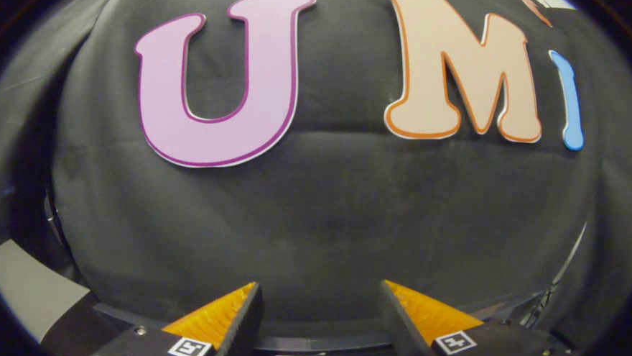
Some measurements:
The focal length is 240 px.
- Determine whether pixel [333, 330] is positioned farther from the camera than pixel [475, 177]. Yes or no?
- yes
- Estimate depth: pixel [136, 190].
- ~0.317 metres
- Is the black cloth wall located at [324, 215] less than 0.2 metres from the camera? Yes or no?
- no
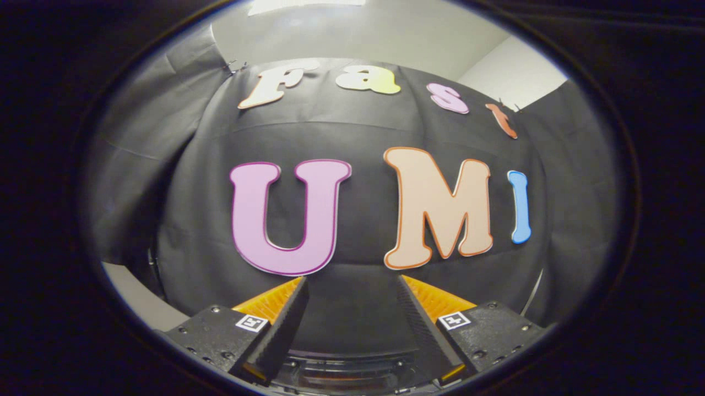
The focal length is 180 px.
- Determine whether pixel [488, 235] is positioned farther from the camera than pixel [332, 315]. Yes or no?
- yes
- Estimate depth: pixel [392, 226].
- ~0.372 metres
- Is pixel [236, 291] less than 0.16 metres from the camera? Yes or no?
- no
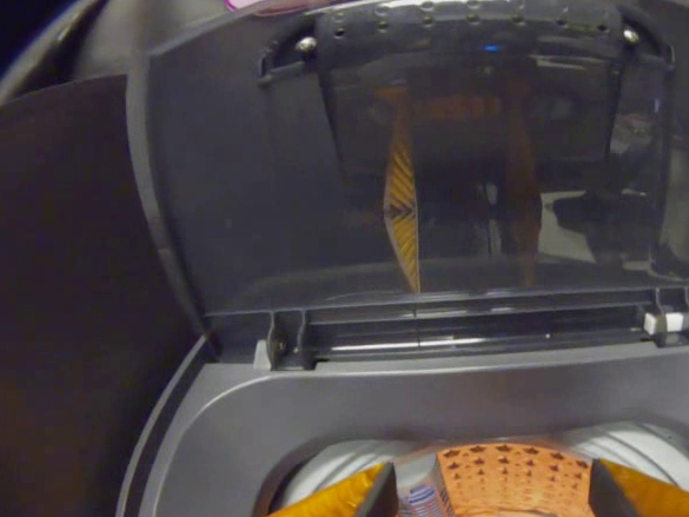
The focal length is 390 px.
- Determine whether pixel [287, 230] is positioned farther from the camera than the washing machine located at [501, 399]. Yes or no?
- yes
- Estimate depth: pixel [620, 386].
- ~0.152 metres
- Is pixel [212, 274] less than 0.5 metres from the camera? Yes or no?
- yes
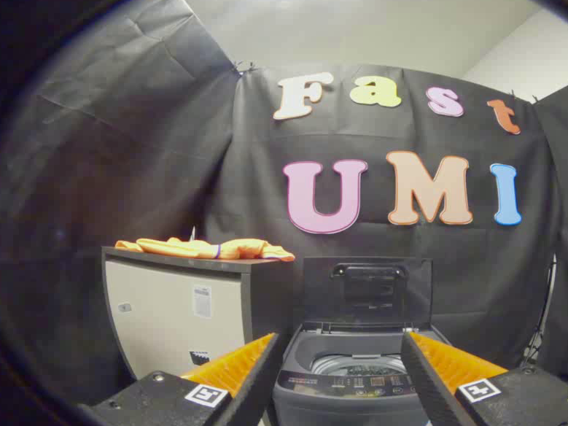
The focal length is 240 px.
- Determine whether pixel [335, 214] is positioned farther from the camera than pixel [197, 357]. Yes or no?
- yes
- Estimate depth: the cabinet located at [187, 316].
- ~0.346 metres
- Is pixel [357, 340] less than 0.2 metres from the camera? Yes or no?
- no
